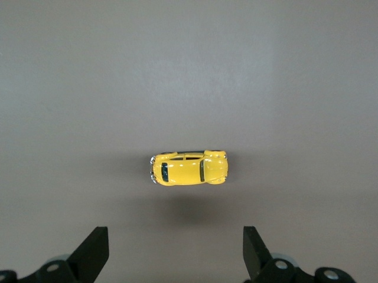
The in-plane displacement between the gripper axis and the car at 189,168 amounts to 1 cm to the right and 2 cm up.
